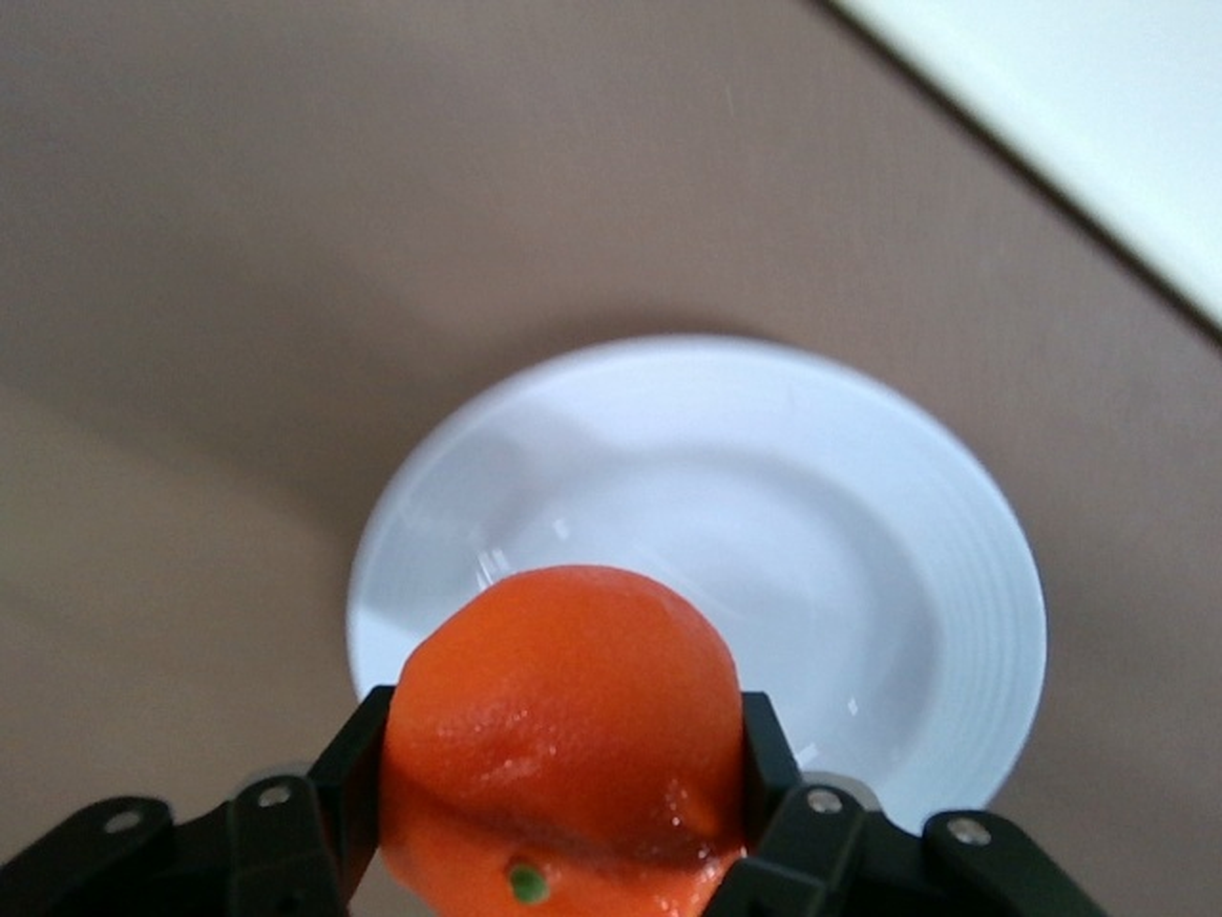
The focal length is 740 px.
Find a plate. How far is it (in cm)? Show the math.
Location: (745, 472)
Edges: (396, 476), (1044, 637)
Size in pixels = sqrt((1044 - 396)**2 + (637 - 476)**2) = 668 px
Actual size ~ 20.1 cm
Distance from the camera = focal length * actual size / size in pixels = 740 * 20.1 / 668 = 22.3 cm
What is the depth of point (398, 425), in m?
0.245
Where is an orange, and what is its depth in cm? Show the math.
Location: (562, 753)
Edges: (384, 741), (741, 741)
Size in pixels = 741 - 384 = 357 px
Actual size ~ 6.4 cm
Distance from the camera = focal length * actual size / size in pixels = 740 * 6.4 / 357 = 13.3 cm
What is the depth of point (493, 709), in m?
0.127
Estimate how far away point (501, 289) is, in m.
0.228
